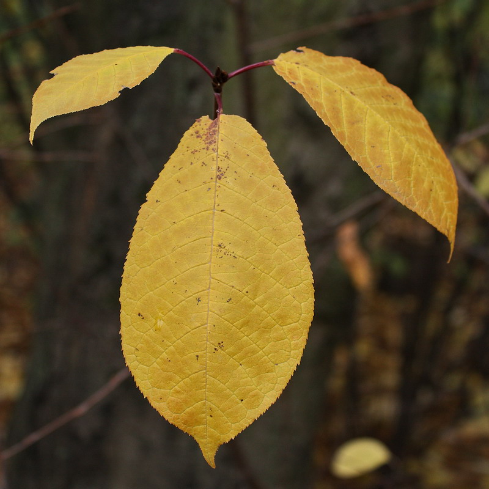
wondering how long the leaf midrib at 209,282 is -> 7.6 cm
Which is closest to the camera between the red stem at 250,68 and the leaf midrib at 209,282? -> the leaf midrib
What's the real length of the red stem at 250,68, longest dimension? -> 1.3 cm
